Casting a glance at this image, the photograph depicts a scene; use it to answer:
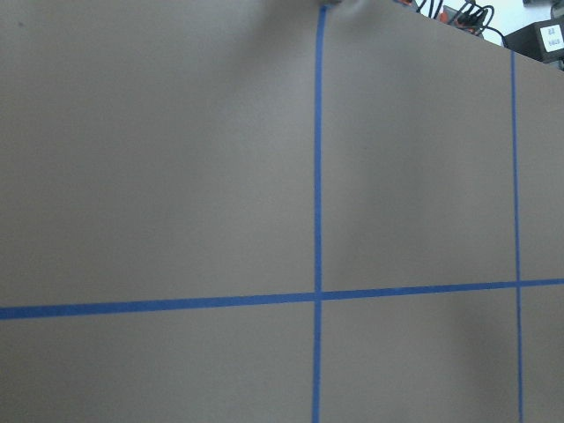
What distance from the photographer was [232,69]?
45.0 centimetres

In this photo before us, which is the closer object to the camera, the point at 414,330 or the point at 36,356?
the point at 36,356

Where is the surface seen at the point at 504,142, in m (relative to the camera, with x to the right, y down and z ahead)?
(0.376, -0.120, 0.690)

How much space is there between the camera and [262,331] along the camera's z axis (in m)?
0.449

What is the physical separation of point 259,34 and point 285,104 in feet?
0.273

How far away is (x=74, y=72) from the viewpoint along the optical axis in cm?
36.8

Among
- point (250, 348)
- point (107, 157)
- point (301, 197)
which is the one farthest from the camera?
point (301, 197)

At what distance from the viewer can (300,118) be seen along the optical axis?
19.31 inches

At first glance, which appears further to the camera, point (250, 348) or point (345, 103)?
point (345, 103)

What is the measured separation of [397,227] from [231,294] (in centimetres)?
25.8

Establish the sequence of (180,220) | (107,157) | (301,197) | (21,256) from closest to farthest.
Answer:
(21,256), (107,157), (180,220), (301,197)

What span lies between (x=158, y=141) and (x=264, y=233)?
149 millimetres

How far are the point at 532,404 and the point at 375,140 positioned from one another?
0.532 m

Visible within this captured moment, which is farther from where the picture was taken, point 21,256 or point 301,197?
point 301,197

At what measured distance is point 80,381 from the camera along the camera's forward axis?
357mm

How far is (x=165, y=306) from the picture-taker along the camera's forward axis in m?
0.397

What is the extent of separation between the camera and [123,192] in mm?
384

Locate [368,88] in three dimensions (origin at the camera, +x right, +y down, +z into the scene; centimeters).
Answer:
(11.6, -16.7, 54.8)

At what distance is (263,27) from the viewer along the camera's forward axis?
47.3 centimetres

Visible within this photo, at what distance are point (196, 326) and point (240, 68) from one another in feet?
0.923

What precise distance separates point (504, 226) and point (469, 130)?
0.172 m

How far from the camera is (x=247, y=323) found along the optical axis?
441 millimetres

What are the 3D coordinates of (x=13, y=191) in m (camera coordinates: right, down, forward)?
(-0.223, -0.018, 0.339)
